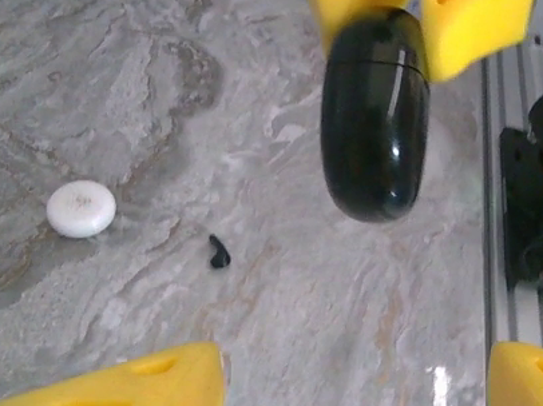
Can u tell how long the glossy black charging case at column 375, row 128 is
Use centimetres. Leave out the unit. 4.5
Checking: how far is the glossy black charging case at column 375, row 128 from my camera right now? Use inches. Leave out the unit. 4.0
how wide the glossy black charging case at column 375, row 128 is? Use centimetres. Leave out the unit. 2.2
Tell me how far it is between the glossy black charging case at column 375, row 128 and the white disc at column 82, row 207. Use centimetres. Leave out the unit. 37.2
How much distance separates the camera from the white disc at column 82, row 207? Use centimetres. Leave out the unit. 40.5
